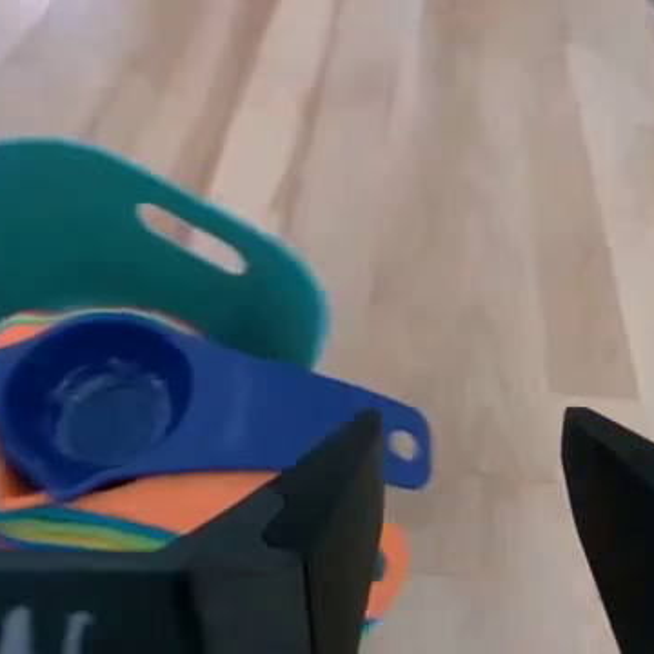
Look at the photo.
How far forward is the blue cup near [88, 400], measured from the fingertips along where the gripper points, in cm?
6.7 cm ahead.
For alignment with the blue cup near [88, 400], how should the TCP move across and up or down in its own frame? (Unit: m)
Go 0.112 m left and 0.029 m down.
